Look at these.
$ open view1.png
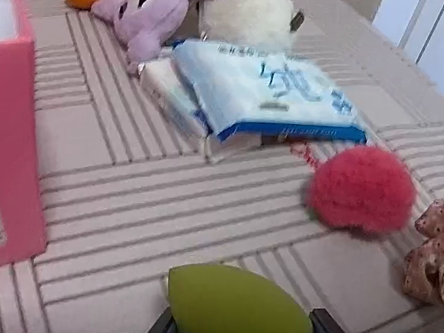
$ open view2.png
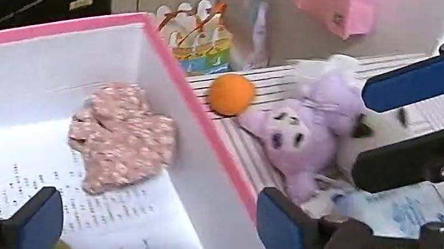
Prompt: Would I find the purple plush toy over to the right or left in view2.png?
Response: right

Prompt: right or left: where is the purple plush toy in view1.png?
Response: left

